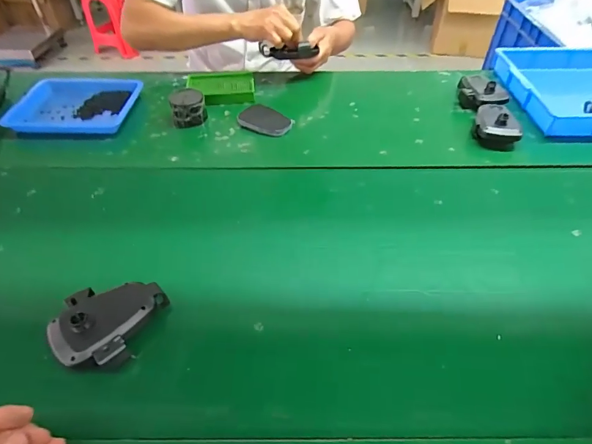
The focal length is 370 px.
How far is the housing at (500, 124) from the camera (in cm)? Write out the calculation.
Edge pixels: (472, 129), (522, 129)
True size ≈ 8.7 cm
Apparent size = 522 - 472 = 50 px
Distance = focal length * true size / apparent size = 370 * 8.7 / 50 = 64.4 cm
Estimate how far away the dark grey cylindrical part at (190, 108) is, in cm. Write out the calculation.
Edge pixels: (188, 88), (188, 128)
True size ≈ 7.5 cm
Apparent size = 128 - 88 = 40 px
Distance = focal length * true size / apparent size = 370 * 7.5 / 40 = 69.4 cm
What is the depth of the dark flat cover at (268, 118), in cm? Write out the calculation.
Edge pixels: (240, 112), (290, 129)
True size ≈ 9.8 cm
Apparent size = sqrt((290 - 240)^2 + (129 - 112)^2) = 53 px
Distance = focal length * true size / apparent size = 370 * 9.8 / 53 = 68.4 cm
